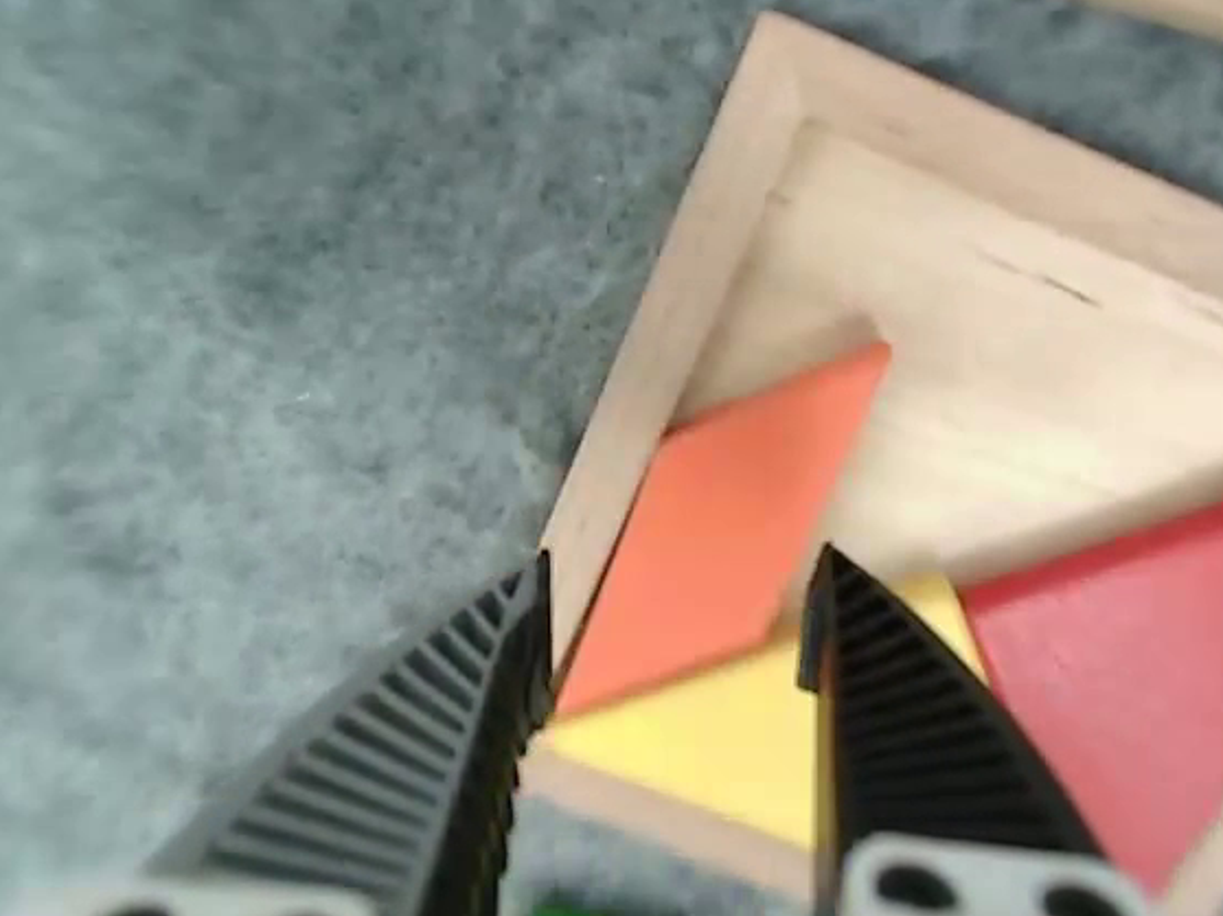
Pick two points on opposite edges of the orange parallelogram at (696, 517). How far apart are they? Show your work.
True span ≈ 2.6 cm
Endpoints: (639, 493), (800, 563)
Span in the image = √((800 − 639)² + (563 − 493)²) = 176 px
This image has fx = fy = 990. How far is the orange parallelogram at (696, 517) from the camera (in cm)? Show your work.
Depth = focal length × true span / span in the image = 990 × 2.6 / 176 = 14.6 cm
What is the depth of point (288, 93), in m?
0.139
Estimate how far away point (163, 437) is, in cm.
15.8
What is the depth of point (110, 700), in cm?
17.4
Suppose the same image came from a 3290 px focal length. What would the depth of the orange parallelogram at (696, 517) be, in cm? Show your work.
Depth = focal length × true span / span in the image = 3290 × 2.6 / 176 = 48.6 cm
